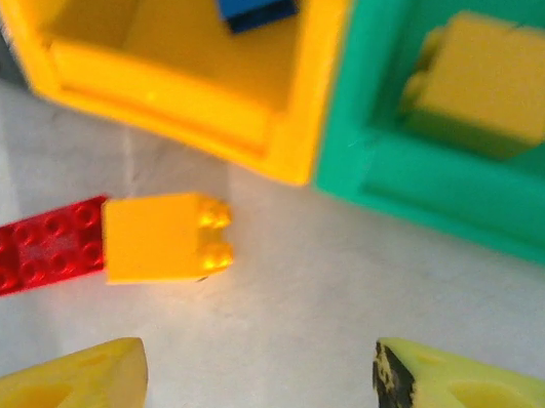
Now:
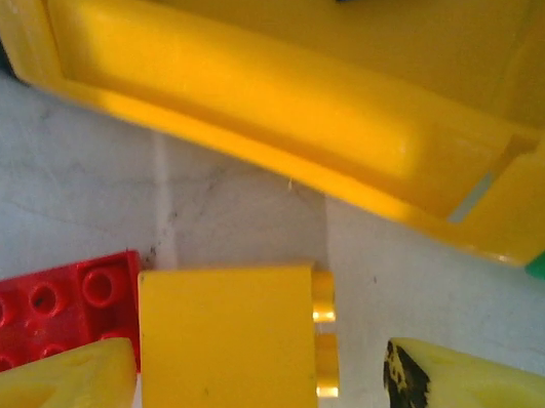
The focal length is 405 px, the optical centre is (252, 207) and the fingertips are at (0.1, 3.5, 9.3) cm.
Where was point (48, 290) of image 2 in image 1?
[54, 220]
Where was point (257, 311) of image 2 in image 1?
[167, 219]
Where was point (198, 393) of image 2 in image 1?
[135, 267]
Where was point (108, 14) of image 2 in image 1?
[84, 57]
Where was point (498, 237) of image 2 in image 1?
[285, 171]
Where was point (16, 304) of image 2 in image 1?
[36, 231]
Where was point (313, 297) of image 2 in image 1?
[199, 210]
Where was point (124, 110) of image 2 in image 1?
[100, 110]
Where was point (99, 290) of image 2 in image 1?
[83, 217]
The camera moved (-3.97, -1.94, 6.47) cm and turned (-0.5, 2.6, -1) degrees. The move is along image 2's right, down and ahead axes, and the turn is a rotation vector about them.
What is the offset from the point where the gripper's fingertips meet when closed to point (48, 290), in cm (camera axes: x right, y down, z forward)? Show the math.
Match in image 1: (54, 220)
Lens distortion: small
With the camera's turn undone = (54, 220) rotated by (0.5, -2.6, 1) degrees = (31, 213)
Disparity in y = 213 − 290 = -77 px
Pixels from centre = 213 − 207 = 6 px
Depth = (focal length × move down − pixels from centre × move ahead) ÷ disparity = (405 × (-1.94) − 6 × 6.47) ÷ (-77) = (-785.7 − 38.82) ÷ (-77) = -824.52 ÷ (-77) = 10.7 cm
Right of the camera = (x − centre x) × depth ÷ focal length = (48 − 252) × 10.7 ÷ 405 = -5.4 cm
Down from the camera = (y − centre y) × depth ÷ focal length = (290 − 207) × 10.7 ÷ 405 = 2.2 cm
Offset = (right, down, depth) − fingertips = (-5.4, 2.2, 10.7) − (0.1, 3.5, 9.3) = (-5.5, -1.3, 1.4) cm
Would the fingertips close on that exact spot? no
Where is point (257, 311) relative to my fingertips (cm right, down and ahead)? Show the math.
Match in image 1: (167, 219)
Lens distortion: small
With the camera's turn undone = (167, 219) rotated by (0.5, -2.6, 1) degrees = (147, 214)
Disparity in x = 147 − 257 = -110 px
Pixels from centre = 147 − 252 = -105 px
Depth = (focal length × move right − pixels from centre × move ahead) ÷ disparity = (405 × (-3.97) − (-105) × 6.47) ÷ (-110) = (-1607.85 − (-679.35)) ÷ (-110) = -928.5 ÷ (-110) = 8.4 cm
Right of the camera = (x − centre x) × depth ÷ focal length = (257 − 252) × 8.4 ÷ 405 = 0.1 cm
Down from the camera = (y − centre y) × depth ÷ focal length = (311 − 207) × 8.4 ÷ 405 = 2.2 cm
Offset = (right, down, depth) − fingertips = (0.1, 2.2, 8.4) − (0.1, 3.5, 9.3) = (0.0, -1.3, -0.9) cm
Would the fingertips close on that exact spot? maybe
